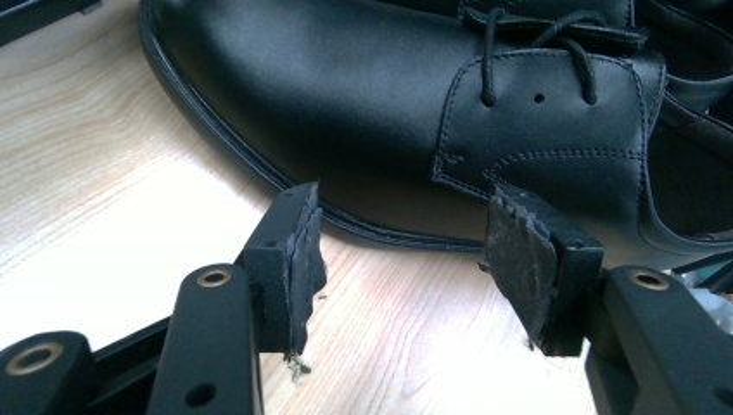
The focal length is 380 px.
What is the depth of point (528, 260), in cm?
8.5
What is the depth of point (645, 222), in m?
0.139
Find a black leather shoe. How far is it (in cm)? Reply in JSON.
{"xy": [360, 95], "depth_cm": 14.1}
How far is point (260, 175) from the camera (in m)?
0.163
